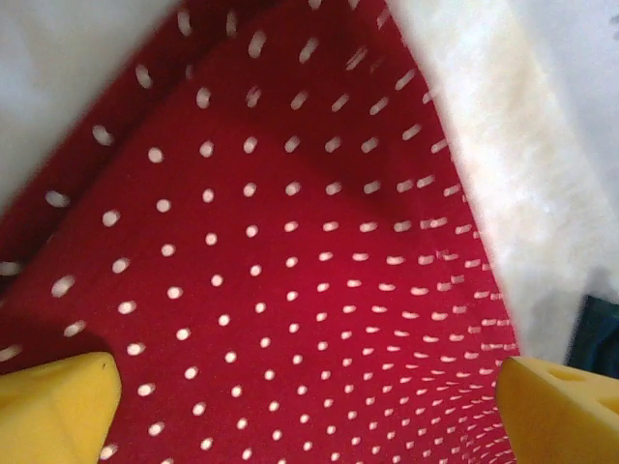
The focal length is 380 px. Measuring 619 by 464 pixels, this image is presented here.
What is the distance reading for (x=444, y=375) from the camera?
17.8 cm

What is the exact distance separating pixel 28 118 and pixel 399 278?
120 mm

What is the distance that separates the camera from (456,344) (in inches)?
6.73

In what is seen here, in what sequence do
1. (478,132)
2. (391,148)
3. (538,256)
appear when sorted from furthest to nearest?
(538,256), (478,132), (391,148)

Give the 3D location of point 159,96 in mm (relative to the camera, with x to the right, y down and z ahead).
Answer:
(-34, -33, 90)

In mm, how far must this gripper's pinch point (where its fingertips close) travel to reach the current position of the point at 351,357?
54

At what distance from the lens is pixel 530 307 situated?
0.260 m

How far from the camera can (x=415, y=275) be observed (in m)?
0.145

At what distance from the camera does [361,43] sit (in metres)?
0.113

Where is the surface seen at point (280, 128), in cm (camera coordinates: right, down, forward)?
(-0.7, -3.1, 11.0)

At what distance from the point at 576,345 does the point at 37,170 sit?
1.353 ft

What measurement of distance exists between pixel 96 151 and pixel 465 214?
5.06 inches

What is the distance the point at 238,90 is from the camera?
0.101 meters

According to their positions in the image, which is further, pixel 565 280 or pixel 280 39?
pixel 565 280

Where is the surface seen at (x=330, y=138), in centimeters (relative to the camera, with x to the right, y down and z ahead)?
(0.8, -3.0, 11.9)

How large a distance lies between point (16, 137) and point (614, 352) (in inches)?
17.98

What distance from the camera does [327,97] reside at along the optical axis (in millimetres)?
115

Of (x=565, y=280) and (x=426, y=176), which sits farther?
(x=565, y=280)

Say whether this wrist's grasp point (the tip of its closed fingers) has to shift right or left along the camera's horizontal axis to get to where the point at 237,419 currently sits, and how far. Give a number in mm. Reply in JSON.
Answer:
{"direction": "left", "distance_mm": 21}

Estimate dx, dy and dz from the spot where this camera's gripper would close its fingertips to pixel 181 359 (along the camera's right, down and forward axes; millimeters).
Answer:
(-33, -1, 7)

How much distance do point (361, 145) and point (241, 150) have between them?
0.041 metres

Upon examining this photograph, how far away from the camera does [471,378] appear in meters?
0.187

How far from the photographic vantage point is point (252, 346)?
0.115 metres

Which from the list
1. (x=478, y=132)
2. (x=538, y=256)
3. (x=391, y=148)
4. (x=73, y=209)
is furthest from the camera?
(x=538, y=256)

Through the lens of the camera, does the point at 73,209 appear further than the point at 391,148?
No

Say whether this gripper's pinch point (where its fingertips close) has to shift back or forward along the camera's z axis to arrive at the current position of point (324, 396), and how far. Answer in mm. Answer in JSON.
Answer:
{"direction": "forward", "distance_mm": 45}

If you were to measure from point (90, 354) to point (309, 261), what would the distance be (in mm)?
65
